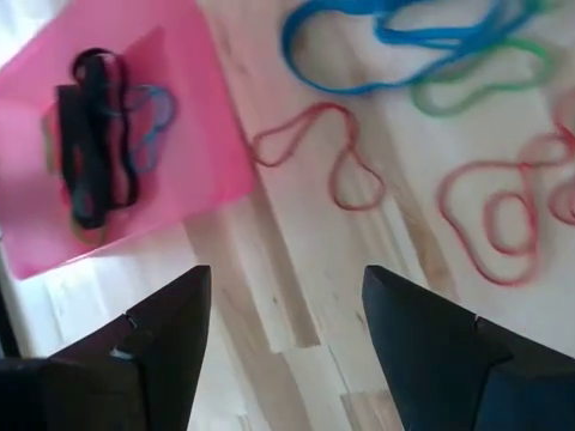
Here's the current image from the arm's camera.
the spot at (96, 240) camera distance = 38.0 centimetres
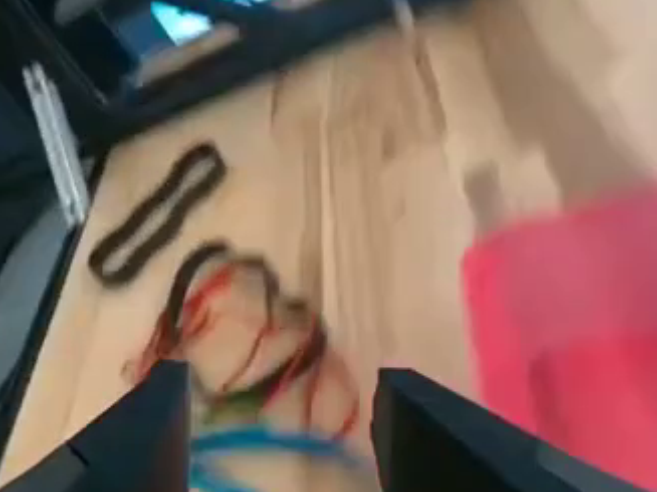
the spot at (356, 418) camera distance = 31.0 centimetres
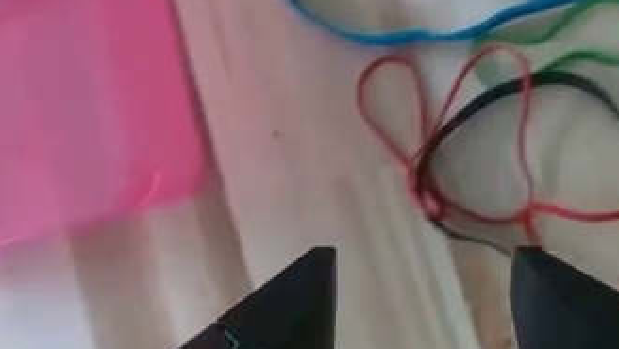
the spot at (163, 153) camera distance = 28.8 centimetres
